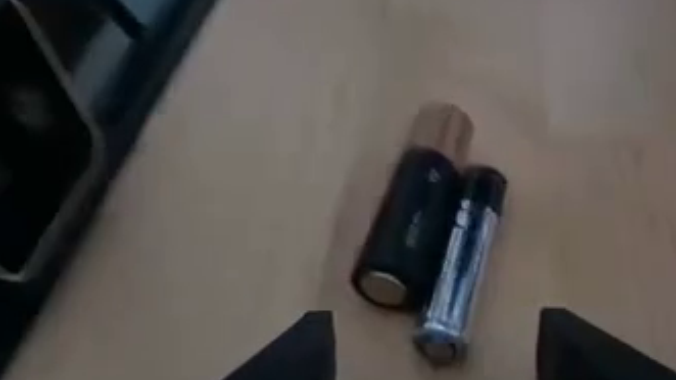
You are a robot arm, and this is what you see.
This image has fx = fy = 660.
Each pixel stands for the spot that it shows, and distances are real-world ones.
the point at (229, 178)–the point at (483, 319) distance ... 7 cm
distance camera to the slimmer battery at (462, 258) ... 12 cm
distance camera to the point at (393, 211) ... 13 cm
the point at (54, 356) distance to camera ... 13 cm
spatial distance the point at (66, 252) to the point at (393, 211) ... 7 cm
